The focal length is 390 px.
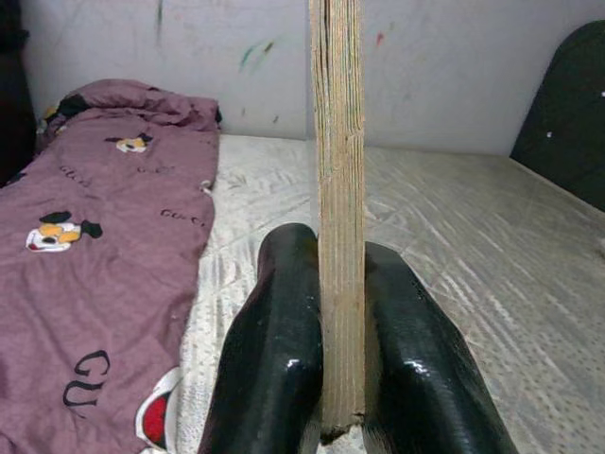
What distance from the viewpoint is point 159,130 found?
47.16 inches

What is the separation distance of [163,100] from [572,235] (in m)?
1.30

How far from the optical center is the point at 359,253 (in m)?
0.07

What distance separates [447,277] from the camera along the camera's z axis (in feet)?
2.63

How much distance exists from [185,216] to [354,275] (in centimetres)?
79.5

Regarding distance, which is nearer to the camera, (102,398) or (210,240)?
(102,398)

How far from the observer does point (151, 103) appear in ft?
4.01

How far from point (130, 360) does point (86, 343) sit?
72 millimetres

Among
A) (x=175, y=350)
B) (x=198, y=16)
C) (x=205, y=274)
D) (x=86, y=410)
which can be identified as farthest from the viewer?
(x=198, y=16)

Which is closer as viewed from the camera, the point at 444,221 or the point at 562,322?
the point at 562,322

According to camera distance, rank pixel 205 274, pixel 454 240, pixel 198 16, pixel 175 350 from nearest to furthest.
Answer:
pixel 175 350, pixel 205 274, pixel 454 240, pixel 198 16

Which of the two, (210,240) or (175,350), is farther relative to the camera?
(210,240)

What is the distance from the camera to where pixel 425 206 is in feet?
3.58

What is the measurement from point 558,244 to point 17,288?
3.964ft

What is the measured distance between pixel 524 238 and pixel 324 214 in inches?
44.03

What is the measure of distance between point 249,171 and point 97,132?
453 mm

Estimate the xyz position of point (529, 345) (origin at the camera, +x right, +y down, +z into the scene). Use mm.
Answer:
(395, 211, 665)

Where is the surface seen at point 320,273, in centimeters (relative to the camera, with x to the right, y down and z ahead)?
(0.3, 0.9, 6.8)

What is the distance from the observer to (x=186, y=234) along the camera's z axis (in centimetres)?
76.3

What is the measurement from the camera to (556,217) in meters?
1.19

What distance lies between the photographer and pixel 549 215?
1197 millimetres

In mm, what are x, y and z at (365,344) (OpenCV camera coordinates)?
(11, 21, 66)

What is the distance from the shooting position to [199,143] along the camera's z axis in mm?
1174
